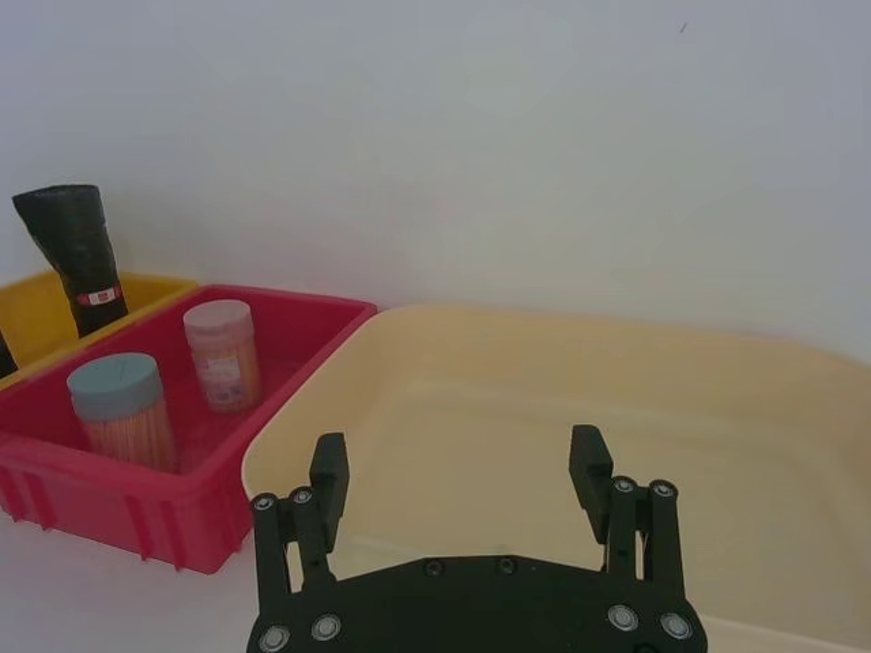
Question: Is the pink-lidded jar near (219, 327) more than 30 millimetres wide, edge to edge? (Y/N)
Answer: Y.

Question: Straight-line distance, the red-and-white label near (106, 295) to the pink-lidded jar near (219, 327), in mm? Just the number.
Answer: 147

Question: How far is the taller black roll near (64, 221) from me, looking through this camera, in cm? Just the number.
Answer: 41.9

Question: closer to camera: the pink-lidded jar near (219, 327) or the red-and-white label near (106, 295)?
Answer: pink-lidded jar

